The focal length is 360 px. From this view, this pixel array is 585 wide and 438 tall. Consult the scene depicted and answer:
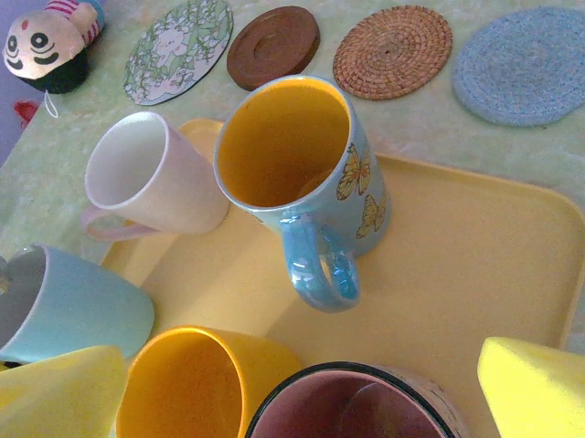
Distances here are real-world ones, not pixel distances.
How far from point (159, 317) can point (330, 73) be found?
286 mm

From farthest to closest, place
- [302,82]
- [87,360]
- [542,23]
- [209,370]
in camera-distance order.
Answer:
[542,23]
[209,370]
[302,82]
[87,360]

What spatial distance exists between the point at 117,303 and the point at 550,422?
0.288 m

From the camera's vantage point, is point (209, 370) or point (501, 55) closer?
point (209, 370)

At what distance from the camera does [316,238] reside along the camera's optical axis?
0.596 ft

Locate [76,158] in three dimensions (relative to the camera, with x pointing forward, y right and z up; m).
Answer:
(0.482, -0.299, 0.084)

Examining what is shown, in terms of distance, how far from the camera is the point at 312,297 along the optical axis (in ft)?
0.599

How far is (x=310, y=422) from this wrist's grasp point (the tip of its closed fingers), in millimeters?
121

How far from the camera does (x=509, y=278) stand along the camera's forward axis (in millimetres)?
225

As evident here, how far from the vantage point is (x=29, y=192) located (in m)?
0.500

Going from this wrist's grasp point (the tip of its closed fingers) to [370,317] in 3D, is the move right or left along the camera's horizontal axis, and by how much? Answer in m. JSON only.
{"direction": "right", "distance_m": 0.052}

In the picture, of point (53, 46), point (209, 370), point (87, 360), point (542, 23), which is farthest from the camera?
point (53, 46)

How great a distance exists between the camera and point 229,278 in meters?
0.310

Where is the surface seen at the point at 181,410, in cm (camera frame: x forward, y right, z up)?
(22.7, -7.3, -12.3)

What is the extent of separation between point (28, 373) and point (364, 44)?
359 millimetres

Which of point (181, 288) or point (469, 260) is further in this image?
point (181, 288)

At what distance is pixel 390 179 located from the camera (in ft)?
0.925

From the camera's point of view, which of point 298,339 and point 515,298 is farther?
point 298,339

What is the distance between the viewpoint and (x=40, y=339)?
0.227 meters

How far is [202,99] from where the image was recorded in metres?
0.419

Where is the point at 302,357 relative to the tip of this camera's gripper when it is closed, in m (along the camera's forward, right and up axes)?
(0.168, 0.003, -0.065)

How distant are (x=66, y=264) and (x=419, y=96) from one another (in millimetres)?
308

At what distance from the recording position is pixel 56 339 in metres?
0.234

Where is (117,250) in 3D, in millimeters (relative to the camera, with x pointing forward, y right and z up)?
(373, -187, -33)

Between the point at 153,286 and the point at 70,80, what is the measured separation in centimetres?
38.7

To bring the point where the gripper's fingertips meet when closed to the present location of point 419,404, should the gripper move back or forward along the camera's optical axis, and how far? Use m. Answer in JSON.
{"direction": "forward", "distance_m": 0.030}

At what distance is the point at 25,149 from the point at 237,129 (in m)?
0.511
